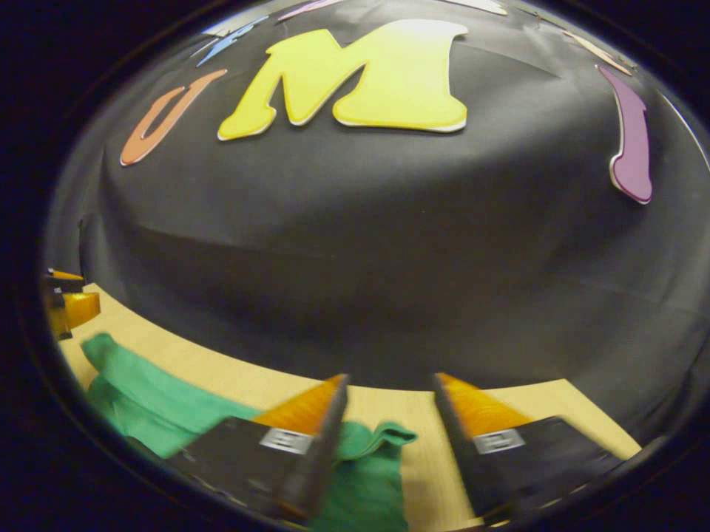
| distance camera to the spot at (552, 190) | 18 cm |
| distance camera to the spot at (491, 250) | 22 cm |
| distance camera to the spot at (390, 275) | 25 cm |
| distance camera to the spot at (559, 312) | 22 cm |
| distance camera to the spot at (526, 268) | 22 cm |
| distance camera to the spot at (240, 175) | 26 cm |
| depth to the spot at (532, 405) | 21 cm |
